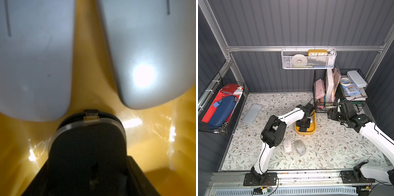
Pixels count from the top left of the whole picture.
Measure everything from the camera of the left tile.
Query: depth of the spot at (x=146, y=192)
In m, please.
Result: approximately 0.06 m
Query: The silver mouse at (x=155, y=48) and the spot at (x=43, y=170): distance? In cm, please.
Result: approximately 10 cm
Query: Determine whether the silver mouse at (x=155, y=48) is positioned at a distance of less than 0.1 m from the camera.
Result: yes
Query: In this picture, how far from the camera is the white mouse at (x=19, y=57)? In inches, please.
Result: approximately 2 in
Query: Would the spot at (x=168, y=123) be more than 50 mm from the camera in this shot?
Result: yes
